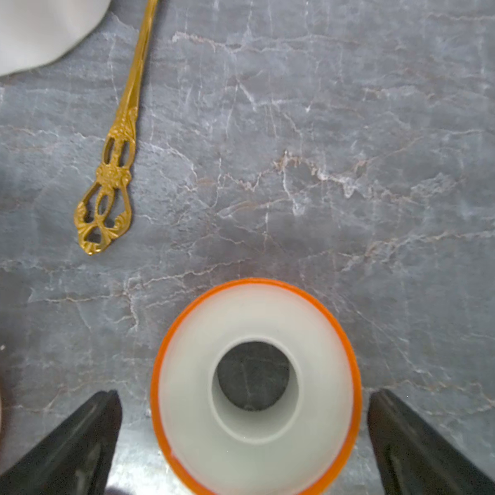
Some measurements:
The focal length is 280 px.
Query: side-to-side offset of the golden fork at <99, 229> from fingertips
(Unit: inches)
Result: left: 2.6
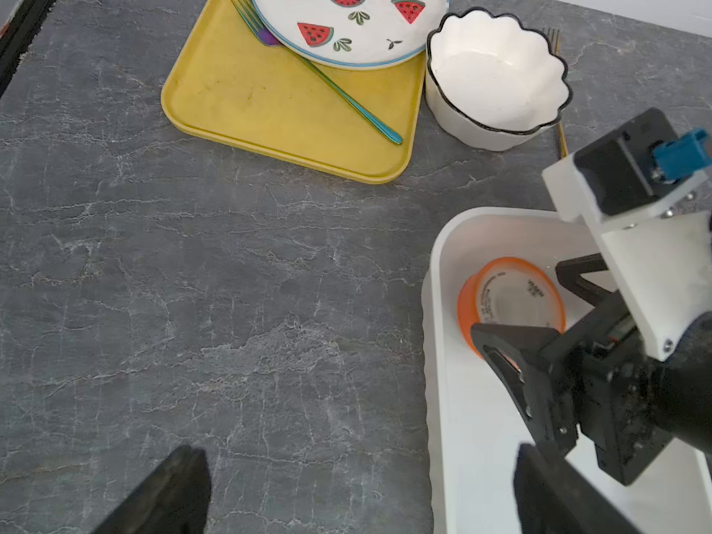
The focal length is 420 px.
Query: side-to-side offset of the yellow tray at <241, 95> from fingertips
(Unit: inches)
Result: left: 4.3
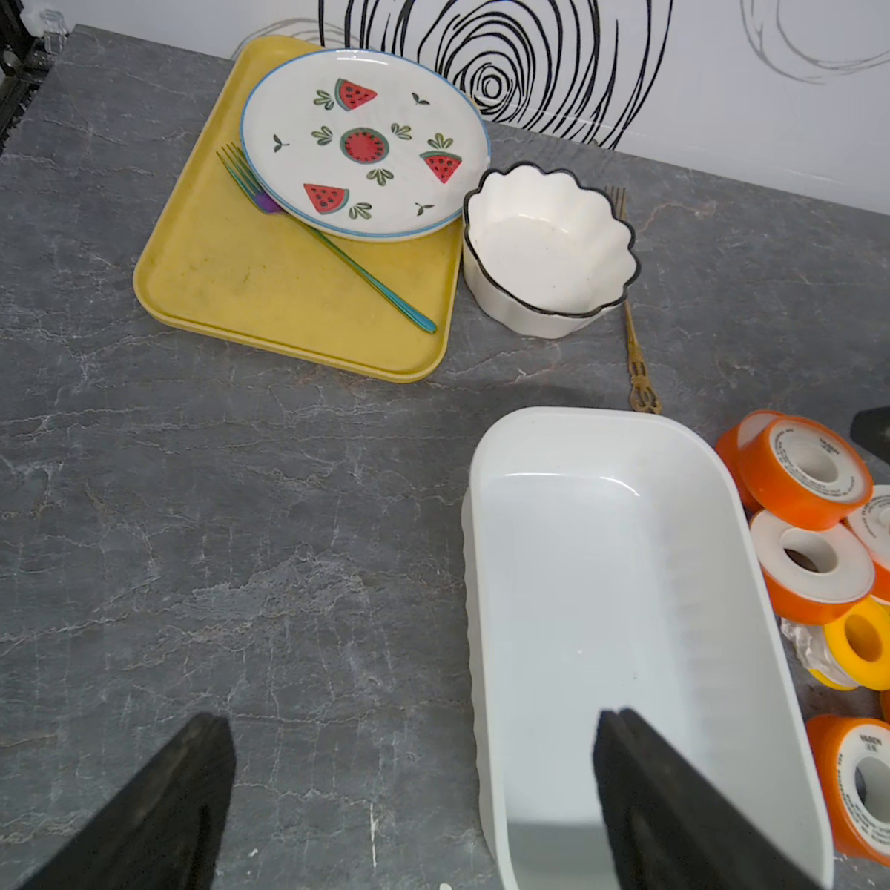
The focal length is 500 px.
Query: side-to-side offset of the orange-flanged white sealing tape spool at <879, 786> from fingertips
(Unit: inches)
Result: right: 11.1
